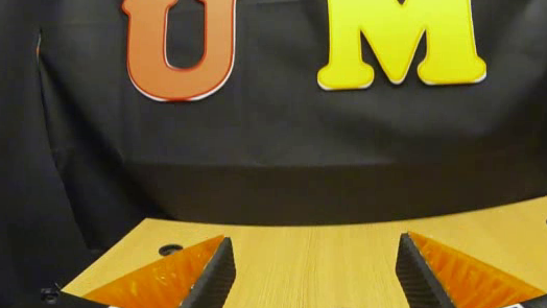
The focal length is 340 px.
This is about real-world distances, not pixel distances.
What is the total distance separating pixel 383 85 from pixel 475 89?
0.180 m

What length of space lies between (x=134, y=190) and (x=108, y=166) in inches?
3.29

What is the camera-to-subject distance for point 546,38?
44.9 cm

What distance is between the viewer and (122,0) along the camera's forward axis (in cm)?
62.0

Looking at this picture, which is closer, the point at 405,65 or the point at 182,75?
the point at 405,65

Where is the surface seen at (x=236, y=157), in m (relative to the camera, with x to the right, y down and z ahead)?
(-0.070, 0.008, 0.623)

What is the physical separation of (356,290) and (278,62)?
45.9 centimetres

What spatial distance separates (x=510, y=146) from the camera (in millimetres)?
533

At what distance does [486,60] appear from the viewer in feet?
1.643

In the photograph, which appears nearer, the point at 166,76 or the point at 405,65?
the point at 405,65

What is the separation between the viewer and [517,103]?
0.502 metres

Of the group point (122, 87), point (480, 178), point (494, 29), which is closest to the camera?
point (494, 29)

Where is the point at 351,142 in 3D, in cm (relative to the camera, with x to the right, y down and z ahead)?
(13.9, -2.2, 58.3)

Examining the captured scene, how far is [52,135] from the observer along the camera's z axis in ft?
2.072

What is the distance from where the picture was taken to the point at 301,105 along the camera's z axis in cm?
58.9

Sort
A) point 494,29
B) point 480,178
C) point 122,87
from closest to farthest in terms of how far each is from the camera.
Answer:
point 494,29 → point 480,178 → point 122,87

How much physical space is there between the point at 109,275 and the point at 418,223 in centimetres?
57.1

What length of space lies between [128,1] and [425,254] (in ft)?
2.476

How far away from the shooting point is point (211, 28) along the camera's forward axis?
1.959ft

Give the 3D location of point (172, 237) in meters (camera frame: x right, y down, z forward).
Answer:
(-0.200, 0.191, 0.616)

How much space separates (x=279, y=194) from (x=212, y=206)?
0.470ft

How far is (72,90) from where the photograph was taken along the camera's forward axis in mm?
621
